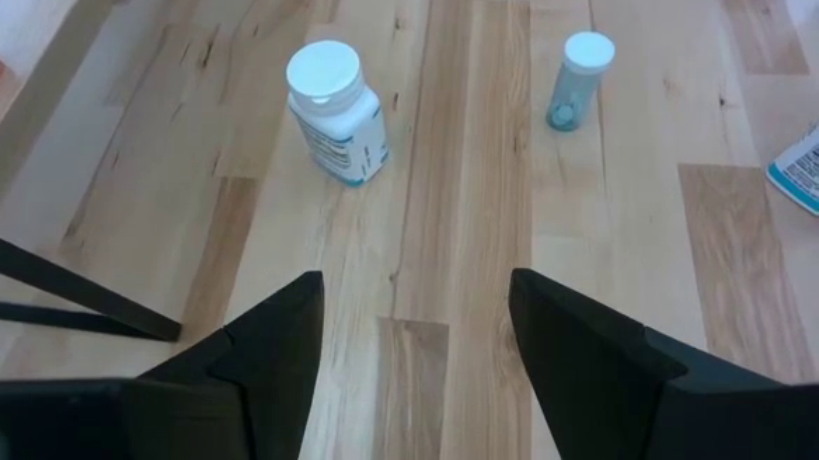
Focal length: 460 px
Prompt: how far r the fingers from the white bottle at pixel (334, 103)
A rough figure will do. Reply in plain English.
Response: 15 cm away.

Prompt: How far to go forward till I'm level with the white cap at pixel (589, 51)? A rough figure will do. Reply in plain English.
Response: 17 cm ahead.

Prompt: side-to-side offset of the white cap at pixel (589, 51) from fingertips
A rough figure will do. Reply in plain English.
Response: Best guess: 11 cm right.

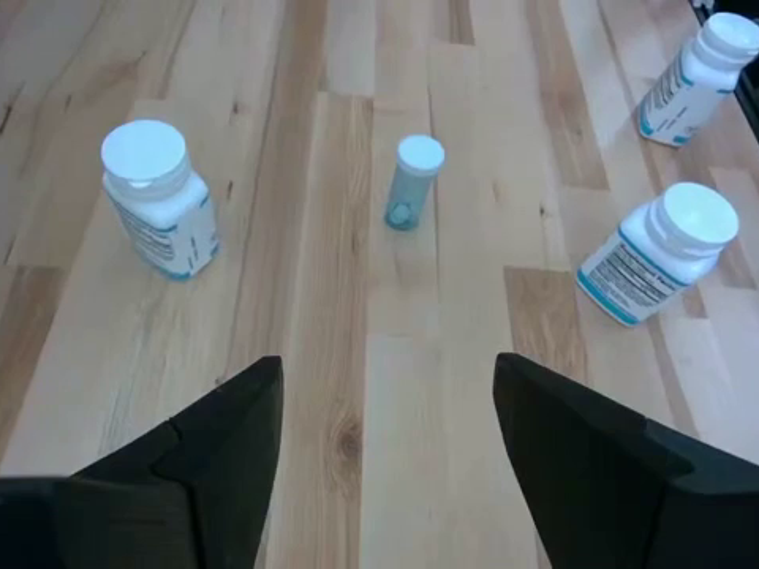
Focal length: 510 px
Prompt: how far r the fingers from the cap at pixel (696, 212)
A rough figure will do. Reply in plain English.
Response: 23 cm away.

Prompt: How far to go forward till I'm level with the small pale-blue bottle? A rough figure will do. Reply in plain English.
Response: 20 cm ahead.

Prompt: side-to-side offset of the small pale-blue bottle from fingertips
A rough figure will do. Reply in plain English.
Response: Best guess: 3 cm right.

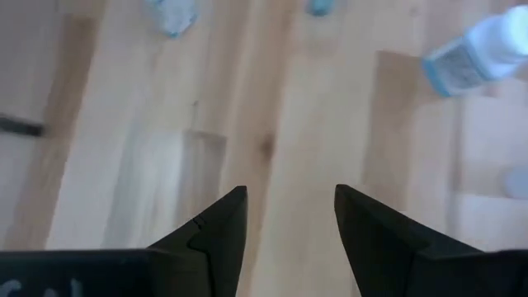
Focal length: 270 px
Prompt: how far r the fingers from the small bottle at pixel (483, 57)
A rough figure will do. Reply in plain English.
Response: 21 cm away.

